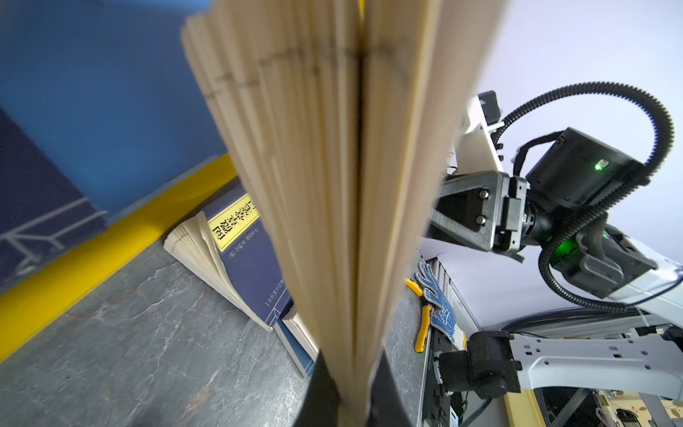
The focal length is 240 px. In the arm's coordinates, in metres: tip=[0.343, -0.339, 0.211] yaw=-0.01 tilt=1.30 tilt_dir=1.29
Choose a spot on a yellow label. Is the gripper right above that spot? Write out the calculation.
Yellow label: pixel (238, 215)
Spot straight below the gripper: (180, 396)
Gap right in the picture: about -0.011 m (measured parallel to the ground, though from here the point appears right of the landing spot)
Gap up in the picture: about 0.158 m
Picture right, in the arm's axes = (cos(yaw), sin(yaw)) = (cos(-0.01), sin(-0.01)) = (1.000, -0.010)
Picture up, in the arm's axes = (-sin(yaw), cos(yaw)) = (0.010, 1.000)
Move = gap right * picture right + gap up * picture up = -0.011 * (1.000, -0.010) + 0.158 * (0.010, 1.000) = (-0.009, 0.158) m
Target = tip + move = (0.343, -0.339) + (-0.009, 0.158) = (0.334, -0.181) m
Length of the move = sqrt((-0.009)^2 + 0.158^2) = 0.158 m
Lined up (within 0.02 m)? 0.158 >= 0.02, so no
